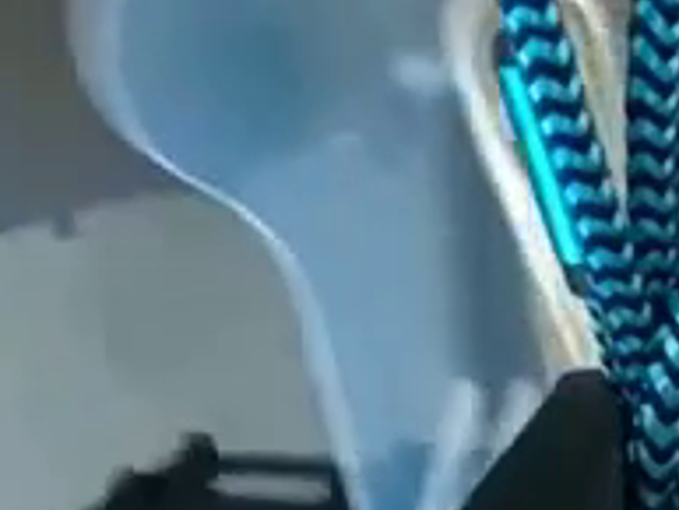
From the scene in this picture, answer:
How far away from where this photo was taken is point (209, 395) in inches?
52.30

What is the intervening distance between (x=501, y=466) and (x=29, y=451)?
1.479 metres

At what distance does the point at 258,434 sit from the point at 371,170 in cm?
117.6

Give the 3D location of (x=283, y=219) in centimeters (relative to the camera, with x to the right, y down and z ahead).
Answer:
(-0.6, -0.4, 14.5)

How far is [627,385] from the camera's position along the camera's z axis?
85 mm

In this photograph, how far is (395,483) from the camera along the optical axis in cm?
17.1

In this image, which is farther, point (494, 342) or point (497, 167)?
point (494, 342)

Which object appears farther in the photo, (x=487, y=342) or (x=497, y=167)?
(x=487, y=342)

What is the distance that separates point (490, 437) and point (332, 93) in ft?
0.240

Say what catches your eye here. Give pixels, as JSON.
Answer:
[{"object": "teal braided USB cable", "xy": [649, 1]}]

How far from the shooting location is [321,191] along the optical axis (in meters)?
0.151

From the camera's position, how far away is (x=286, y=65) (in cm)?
14.1

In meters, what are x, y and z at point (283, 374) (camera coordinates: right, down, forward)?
(-0.056, 0.130, 1.273)

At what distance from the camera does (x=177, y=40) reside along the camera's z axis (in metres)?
0.125

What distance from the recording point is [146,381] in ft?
4.491

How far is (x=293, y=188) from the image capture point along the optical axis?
146mm

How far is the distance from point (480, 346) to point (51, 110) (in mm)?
372
